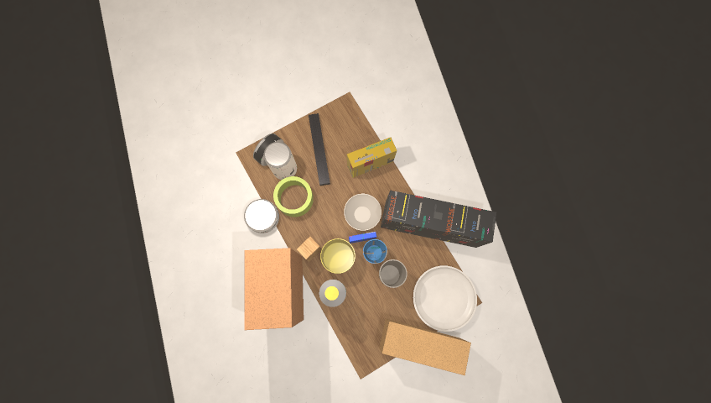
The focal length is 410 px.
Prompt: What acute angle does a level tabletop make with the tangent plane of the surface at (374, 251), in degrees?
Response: 1 deg

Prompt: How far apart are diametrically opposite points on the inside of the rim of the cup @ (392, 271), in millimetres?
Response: 61 millimetres

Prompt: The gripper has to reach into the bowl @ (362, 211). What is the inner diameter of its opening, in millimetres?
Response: 92 millimetres

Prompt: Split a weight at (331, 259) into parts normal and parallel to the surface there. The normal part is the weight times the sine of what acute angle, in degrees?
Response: 90 deg

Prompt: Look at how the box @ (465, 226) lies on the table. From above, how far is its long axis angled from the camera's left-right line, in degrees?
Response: 12 deg

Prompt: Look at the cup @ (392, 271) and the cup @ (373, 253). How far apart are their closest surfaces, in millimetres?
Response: 7 millimetres

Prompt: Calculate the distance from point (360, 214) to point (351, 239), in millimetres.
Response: 82 millimetres

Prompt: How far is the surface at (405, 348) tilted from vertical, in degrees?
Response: 90 deg

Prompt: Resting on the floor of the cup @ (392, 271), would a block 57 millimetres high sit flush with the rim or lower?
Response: Yes

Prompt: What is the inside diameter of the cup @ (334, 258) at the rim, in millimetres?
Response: 81 millimetres

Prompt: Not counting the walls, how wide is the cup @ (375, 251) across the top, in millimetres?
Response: 57 millimetres

